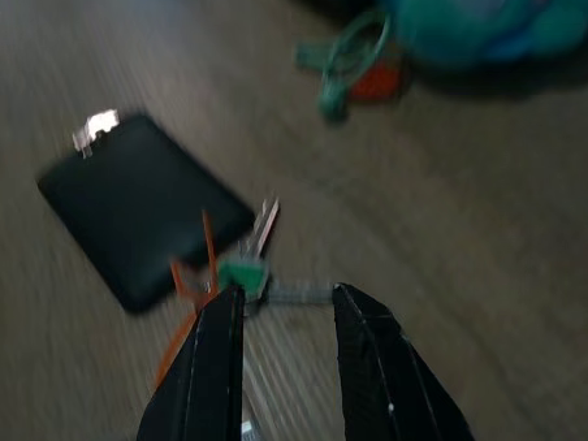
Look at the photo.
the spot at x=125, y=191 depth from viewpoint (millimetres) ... 239
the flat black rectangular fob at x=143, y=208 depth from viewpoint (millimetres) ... 231
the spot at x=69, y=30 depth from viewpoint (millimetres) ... 347
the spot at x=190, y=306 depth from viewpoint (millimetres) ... 202
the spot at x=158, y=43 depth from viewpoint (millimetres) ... 312
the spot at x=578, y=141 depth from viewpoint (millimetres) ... 207
